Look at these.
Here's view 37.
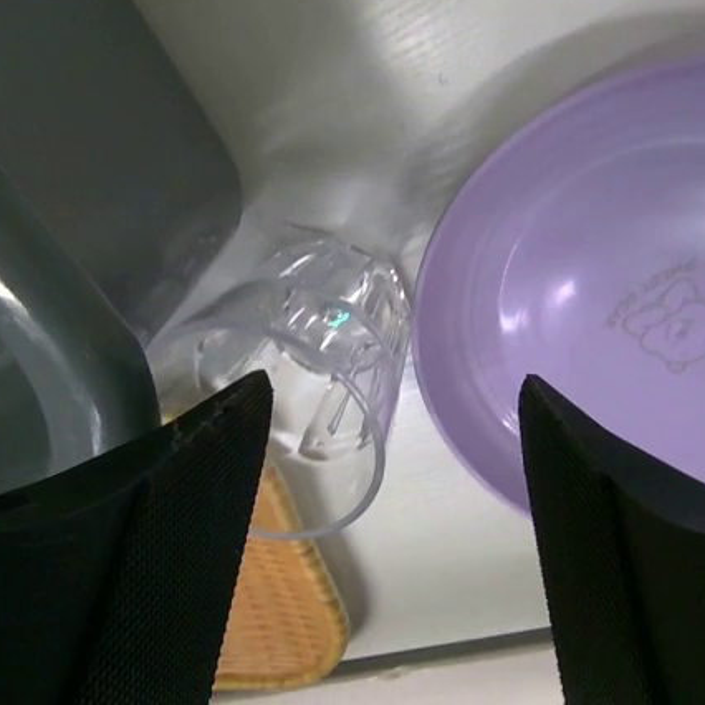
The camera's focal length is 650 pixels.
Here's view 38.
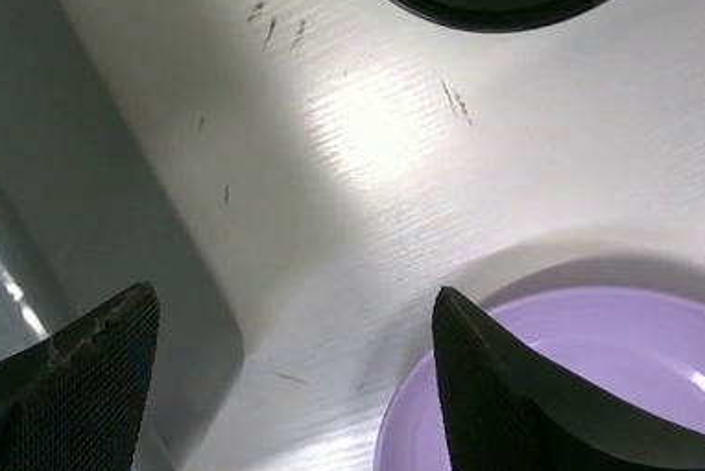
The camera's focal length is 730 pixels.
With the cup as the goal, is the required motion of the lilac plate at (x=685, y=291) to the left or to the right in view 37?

left

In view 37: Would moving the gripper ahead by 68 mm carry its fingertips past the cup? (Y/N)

N.

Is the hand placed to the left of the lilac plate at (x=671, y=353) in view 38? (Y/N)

Y.

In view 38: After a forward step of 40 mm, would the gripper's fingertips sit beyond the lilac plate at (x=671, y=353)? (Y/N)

N.

